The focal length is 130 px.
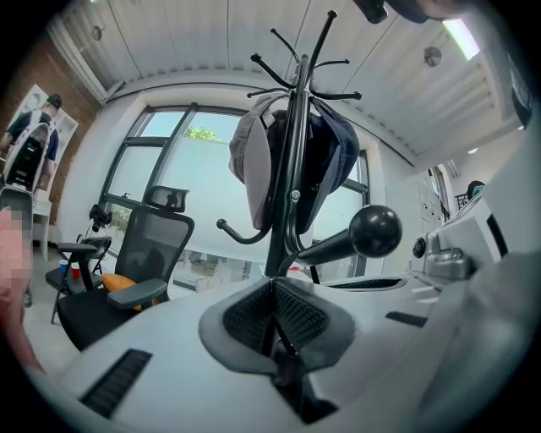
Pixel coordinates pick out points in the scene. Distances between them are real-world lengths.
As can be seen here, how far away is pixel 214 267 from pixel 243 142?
4.266ft

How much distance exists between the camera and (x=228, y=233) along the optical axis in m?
0.223

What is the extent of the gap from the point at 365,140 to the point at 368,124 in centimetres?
23.5

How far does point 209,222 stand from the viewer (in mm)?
1163

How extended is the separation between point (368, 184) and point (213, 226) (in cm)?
200.7

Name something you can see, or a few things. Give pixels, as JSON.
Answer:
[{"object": "ball-tipped hook", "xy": [339, 243]}]

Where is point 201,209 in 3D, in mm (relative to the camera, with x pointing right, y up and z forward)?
(-675, 67, 1164)

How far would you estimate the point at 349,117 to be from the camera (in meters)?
1.244

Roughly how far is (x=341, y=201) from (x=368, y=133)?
1132mm

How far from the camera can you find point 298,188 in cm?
15.8

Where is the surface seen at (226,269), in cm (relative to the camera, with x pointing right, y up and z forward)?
(-43.4, -53.5, 118.6)

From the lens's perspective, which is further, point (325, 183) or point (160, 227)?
point (160, 227)

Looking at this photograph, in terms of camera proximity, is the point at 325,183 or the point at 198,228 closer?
the point at 325,183

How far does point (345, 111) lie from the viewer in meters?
1.187

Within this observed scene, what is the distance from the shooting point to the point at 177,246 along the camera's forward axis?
593mm

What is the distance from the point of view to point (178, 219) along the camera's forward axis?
67.1 centimetres

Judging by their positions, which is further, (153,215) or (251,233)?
(251,233)

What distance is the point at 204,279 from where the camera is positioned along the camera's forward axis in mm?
833
